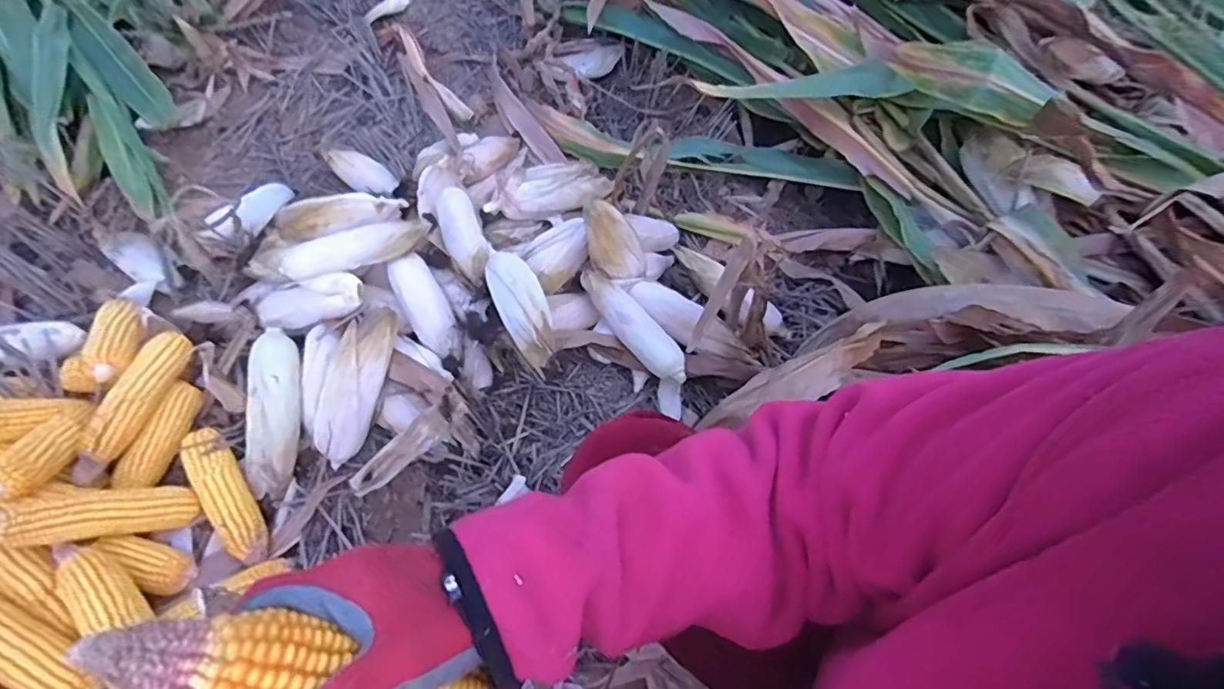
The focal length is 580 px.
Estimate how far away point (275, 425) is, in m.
0.80
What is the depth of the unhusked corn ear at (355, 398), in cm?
82.5
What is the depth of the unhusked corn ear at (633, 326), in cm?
89.0
